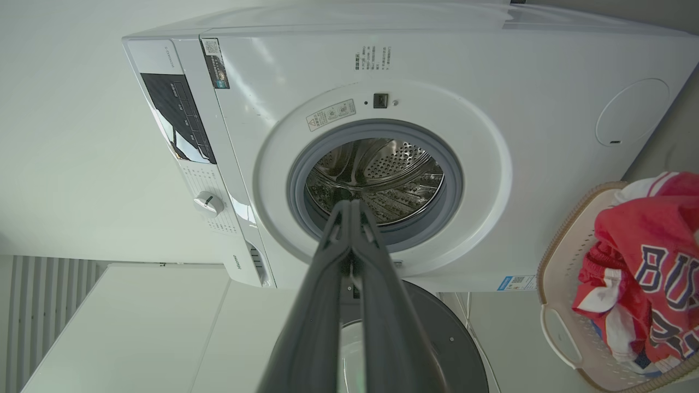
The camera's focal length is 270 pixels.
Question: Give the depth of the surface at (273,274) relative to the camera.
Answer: about 672 millimetres

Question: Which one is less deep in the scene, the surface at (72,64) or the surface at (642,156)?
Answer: the surface at (642,156)

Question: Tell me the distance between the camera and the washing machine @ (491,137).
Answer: about 442 millimetres

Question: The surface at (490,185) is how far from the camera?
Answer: about 505 millimetres

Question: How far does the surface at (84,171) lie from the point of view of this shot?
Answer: about 1187 millimetres

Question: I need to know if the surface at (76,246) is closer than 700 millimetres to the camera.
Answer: nope

